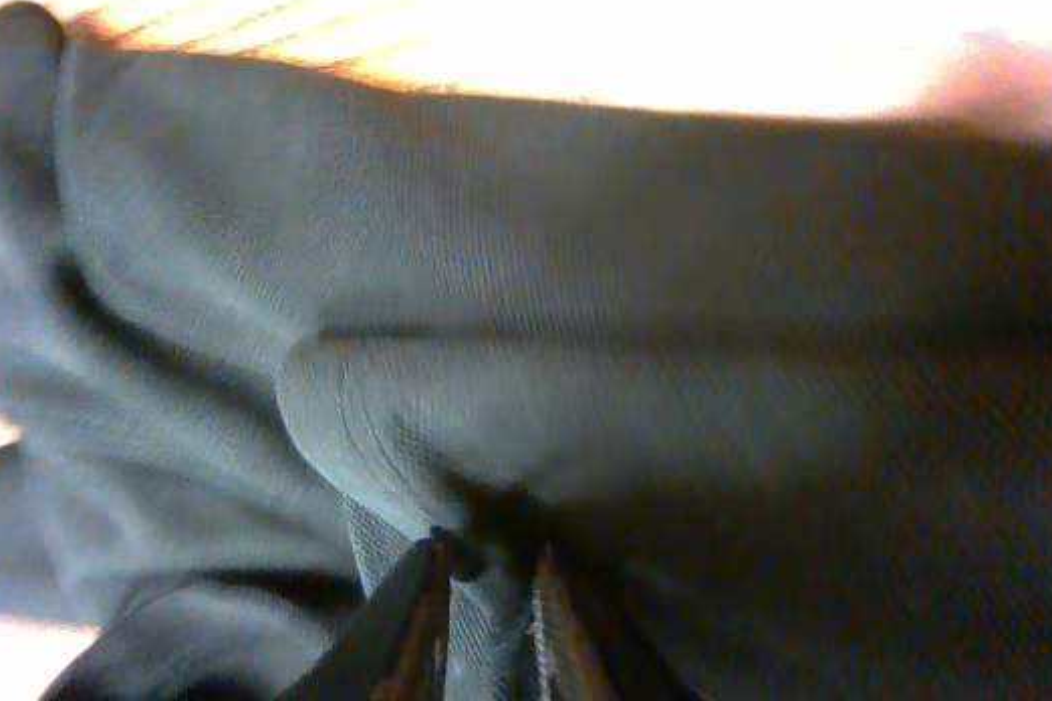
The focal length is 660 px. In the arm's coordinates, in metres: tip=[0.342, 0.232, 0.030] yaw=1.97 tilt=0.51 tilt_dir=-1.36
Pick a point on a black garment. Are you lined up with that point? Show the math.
Black garment: at (371, 315)
Spot straight below the gripper: (508, 552)
Error right in the image ≈ -0.029 m
Error up in the image ≈ 0.033 m
Image right, in the arm's axes = (cos(yaw), sin(yaw)) = (cos(1.97), sin(1.97)) = (-0.389, 0.921)
Image up, in the arm's axes = (-sin(yaw), cos(yaw)) = (-0.921, -0.389)
Move = error right × image right + error up × image up = -0.029 × (-0.389, 0.921) + 0.033 × (-0.921, -0.389) = (-0.019, -0.040) m
New position = tip + move = (0.342, 0.232) + (-0.019, -0.040) = (0.323, 0.192) m
Distance to move = √((-0.019)² + (-0.040)²) = 0.044 m
Lined up (within 0.02 m)? 0.044 ≥ 0.02, so no
